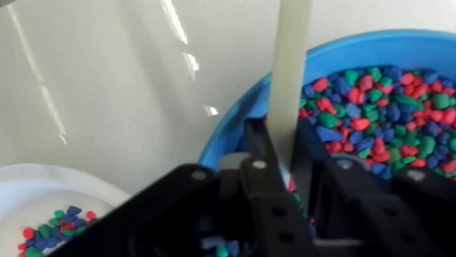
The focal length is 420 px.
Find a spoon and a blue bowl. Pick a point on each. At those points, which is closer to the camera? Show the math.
Spoon: at (291, 33), depth ≈ 14.9 cm
Blue bowl: at (410, 45), depth ≈ 17.2 cm
Compare the depths: 14.9 < 17.2
Closer to the camera: spoon
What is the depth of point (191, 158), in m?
0.241
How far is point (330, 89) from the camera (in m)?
0.194
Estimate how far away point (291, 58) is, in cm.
15.1
